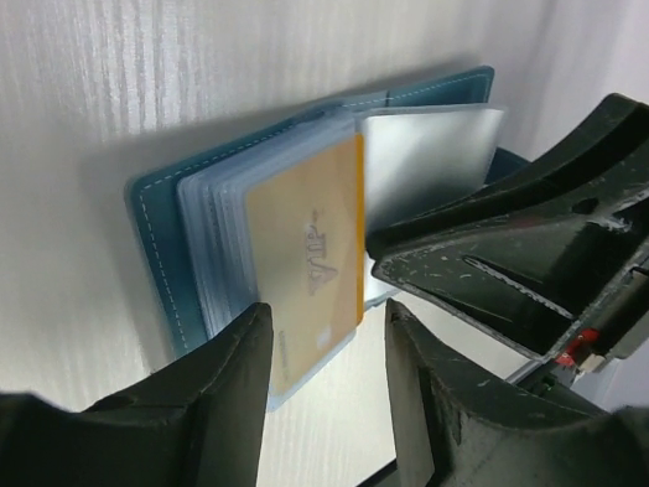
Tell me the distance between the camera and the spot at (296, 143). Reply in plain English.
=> From the lens, the spot at (296, 143) is about 14.9cm away.
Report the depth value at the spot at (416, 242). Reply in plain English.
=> Along the camera's viewing axis, the spot at (416, 242) is 18.6cm out.
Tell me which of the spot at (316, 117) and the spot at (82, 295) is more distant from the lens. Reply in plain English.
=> Comparing the spot at (82, 295) and the spot at (316, 117), the more distant object is the spot at (316, 117).
